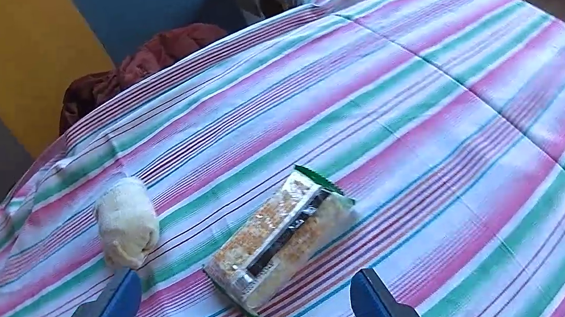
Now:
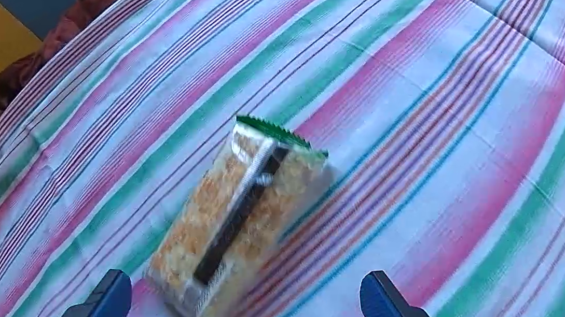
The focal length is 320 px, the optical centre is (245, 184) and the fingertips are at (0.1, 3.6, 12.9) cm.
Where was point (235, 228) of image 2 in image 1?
[285, 239]
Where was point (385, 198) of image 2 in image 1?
[389, 238]
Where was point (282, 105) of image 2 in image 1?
[328, 164]
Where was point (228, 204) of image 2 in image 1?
[281, 223]
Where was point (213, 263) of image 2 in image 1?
[264, 261]
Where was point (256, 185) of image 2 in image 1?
[303, 213]
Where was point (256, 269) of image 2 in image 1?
[290, 274]
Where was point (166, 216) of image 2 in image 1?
[227, 228]
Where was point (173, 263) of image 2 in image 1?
[231, 259]
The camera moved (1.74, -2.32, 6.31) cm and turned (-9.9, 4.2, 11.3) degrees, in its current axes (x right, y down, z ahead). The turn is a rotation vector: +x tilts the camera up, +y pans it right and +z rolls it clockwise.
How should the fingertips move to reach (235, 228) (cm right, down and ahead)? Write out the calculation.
Same point in image 1: (285, 239)
Lens distortion: small
Corrected for the turn = (285, 239) rotated by (9.9, -4.2, -11.3) degrees = (265, 177)
Disparity in y = 177 - 228 = -51 px
Pixels from centre = 177 - 184 = -7 px
Depth = (focal length * move down - pixels from centre * move ahead) / disparity = (320 * (-2.32) - (-7) * 6.31) / (-51) = (-742.4 - (-44.17)) / (-51) = -698.23 / (-51) = 13.7 cm
Right of the camera = (x - centre x) * depth / focal length = (235 - 245) * 13.7 / 320 = -0.4 cm
Down from the camera = (y - centre y) * depth / focal length = (228 - 184) * 13.7 / 320 = 1.9 cm
Offset = (right, down, depth) - fingertips = (-0.4, 1.9, 13.7) - (0.1, 3.6, 12.9) = (-0.5, -1.7, 0.8) cm
If I closed now, would that point be between the fingertips? maybe
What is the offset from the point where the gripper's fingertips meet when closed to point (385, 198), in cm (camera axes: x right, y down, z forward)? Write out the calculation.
Same point in image 1: (389, 238)
Lens distortion: significant, but it mostly cancels in the depth
Corrected for the turn = (389, 238) rotated by (9.9, -4.2, -11.3) degrees = (363, 156)
Disparity in y = 156 - 198 = -42 px
Pixels from centre = 156 - 184 = -28 px
Depth = (focal length * move down - pixels from centre * move ahead) / disparity = (320 * (-2.32) - (-28) * 6.31) / (-42) = (-742.4 - (-176.68)) / (-42) = -565.72 / (-42) = 13.5 cm
Right of the camera ~ 6.4 cm
Down from the camera ~ 0.7 cm
Offset = (right, down, depth) - fingertips = (6.4, 0.7, 13.5) - (0.1, 3.6, 12.9) = (6.3, -2.9, 0.6) cm
If I closed now, would that point be between the fingertips? no
